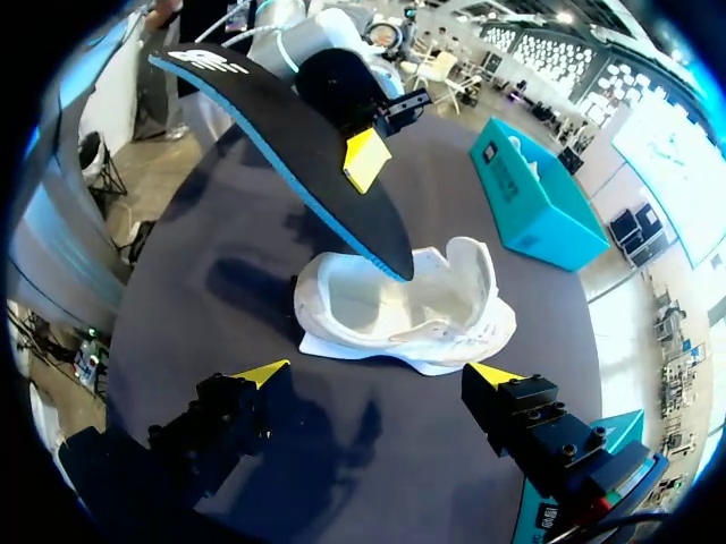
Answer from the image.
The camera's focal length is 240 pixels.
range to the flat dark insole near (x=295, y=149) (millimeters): 91
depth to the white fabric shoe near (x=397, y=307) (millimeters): 275
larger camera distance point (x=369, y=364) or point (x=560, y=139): point (x=560, y=139)
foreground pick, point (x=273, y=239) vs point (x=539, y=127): point (x=273, y=239)
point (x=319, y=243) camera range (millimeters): 326
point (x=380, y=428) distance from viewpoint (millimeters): 236
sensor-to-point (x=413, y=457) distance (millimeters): 226
